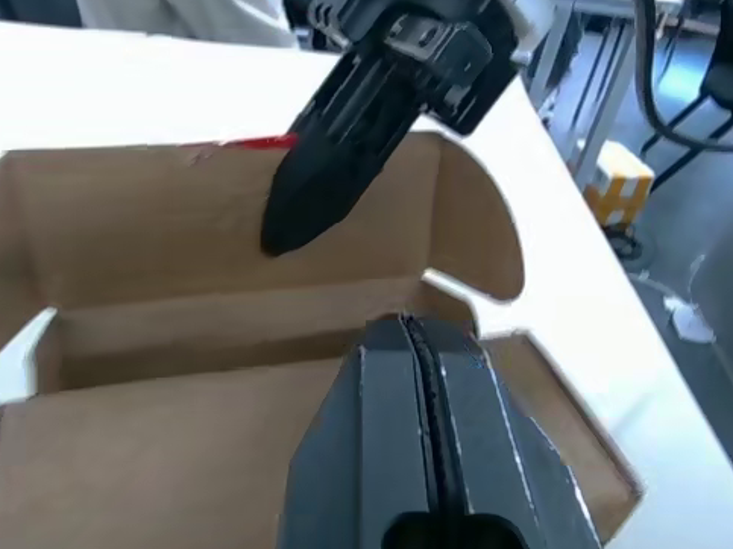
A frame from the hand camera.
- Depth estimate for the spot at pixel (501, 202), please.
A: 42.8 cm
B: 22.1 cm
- B
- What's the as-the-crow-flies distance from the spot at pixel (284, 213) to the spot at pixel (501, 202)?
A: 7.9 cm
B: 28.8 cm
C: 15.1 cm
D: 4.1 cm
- A
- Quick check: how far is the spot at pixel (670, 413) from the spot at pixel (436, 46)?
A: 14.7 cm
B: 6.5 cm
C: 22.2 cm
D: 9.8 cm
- C
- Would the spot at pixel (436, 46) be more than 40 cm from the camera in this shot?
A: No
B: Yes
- A
